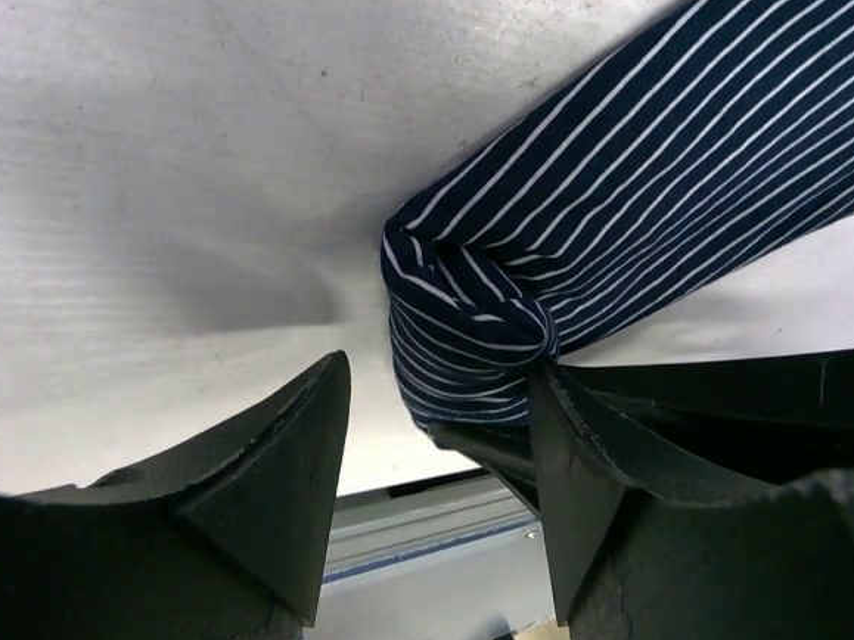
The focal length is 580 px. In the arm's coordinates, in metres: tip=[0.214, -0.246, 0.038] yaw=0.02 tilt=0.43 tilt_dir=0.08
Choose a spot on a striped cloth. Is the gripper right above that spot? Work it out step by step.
Striped cloth: at (766, 114)
Going straight down, the gripper lands at: (432, 348)
Offset right in the image ≈ 0.099 m
Offset up in the image ≈ 0.040 m
Image right, in the arm's axes = (cos(yaw), sin(yaw)) = (cos(0.02), sin(0.02)) = (1.000, 0.020)
Image up, in the arm's axes = (-sin(yaw), cos(yaw)) = (-0.020, 1.000)
Move = offset right * image right + offset up * image up = 0.099 * (1.000, 0.020) + 0.040 * (-0.020, 1.000) = (0.098, 0.042) m
New position = tip + move = (0.214, -0.246) + (0.098, 0.042) = (0.312, -0.204) m
Length of the move = sqrt(0.098^2 + 0.042^2) = 0.107 m
Lined up (within 0.02 m)? 0.107 >= 0.02, so no
